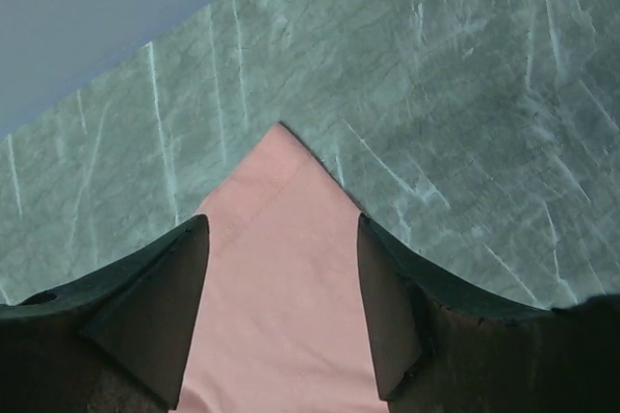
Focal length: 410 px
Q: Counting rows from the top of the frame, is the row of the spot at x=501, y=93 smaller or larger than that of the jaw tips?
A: smaller
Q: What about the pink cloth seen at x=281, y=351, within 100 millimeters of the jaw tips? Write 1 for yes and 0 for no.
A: 0
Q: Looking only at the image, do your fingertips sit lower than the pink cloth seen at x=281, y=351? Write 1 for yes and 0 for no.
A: 0
